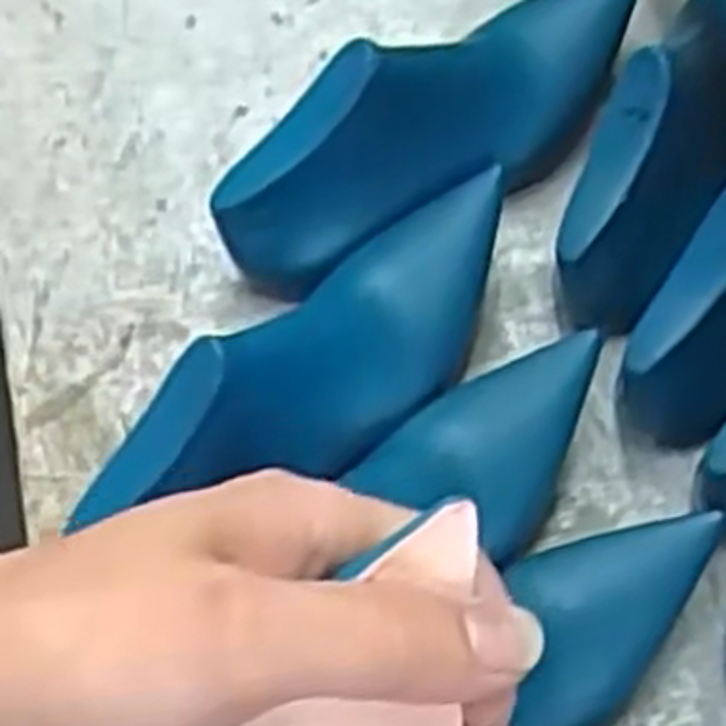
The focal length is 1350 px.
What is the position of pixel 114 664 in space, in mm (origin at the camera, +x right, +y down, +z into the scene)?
(-46, 56, 251)

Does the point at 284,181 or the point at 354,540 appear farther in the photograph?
the point at 284,181

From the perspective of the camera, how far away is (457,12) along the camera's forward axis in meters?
0.777

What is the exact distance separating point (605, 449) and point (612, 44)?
219 millimetres

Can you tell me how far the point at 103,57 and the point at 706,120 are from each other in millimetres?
329

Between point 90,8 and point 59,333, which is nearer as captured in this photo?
point 59,333

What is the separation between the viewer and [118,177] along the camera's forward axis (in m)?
0.725

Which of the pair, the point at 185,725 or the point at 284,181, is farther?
the point at 284,181

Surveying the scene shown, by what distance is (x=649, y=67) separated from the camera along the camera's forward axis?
60.8 cm

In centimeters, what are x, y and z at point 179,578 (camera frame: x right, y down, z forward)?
(-3.5, 4.1, 25.9)

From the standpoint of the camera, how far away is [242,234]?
64.2 centimetres

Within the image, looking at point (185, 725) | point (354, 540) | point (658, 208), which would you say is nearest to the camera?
point (185, 725)

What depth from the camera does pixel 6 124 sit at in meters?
0.750

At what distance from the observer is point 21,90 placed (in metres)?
0.758

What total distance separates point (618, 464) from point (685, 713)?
12.0 centimetres

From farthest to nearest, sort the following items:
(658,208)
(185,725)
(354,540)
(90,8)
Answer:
(90,8), (658,208), (354,540), (185,725)

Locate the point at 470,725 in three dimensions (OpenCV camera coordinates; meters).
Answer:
(0.023, 0.078, 0.286)

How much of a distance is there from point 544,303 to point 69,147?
26.7 cm

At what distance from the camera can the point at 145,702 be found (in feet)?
0.819

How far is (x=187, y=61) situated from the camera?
75.7 cm

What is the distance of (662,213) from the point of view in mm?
621

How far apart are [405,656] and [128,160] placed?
1.693 feet

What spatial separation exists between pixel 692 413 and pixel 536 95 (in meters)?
0.181
